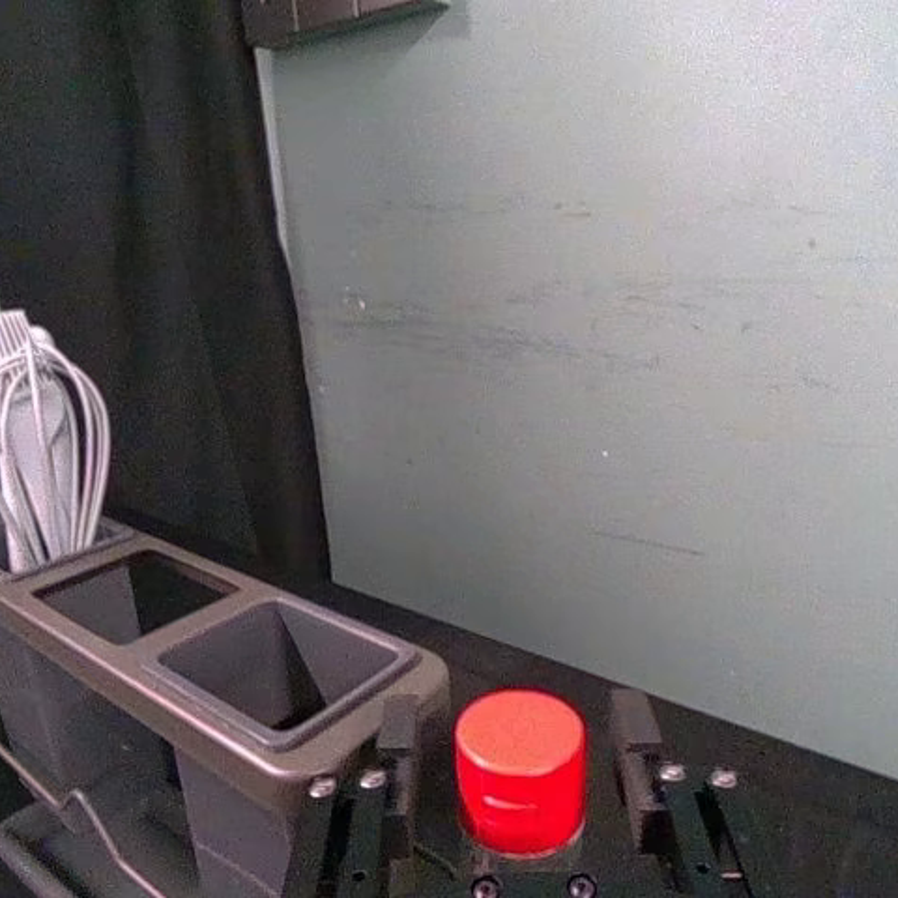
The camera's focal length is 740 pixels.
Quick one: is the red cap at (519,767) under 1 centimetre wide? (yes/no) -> no
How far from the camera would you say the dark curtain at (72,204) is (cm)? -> ~79.6 centimetres
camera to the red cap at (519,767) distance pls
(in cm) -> ~15.4 centimetres
